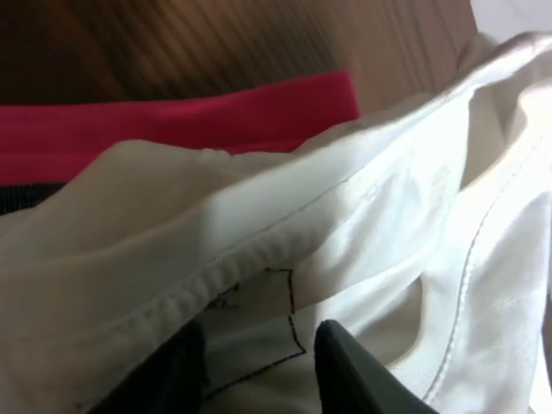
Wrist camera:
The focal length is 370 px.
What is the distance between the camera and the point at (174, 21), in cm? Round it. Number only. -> 16
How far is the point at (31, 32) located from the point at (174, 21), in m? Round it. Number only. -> 0.06
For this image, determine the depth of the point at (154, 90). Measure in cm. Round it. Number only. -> 15
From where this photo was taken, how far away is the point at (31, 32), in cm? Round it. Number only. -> 12
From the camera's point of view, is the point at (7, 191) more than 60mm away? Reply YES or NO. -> YES
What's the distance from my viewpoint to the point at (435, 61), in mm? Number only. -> 336
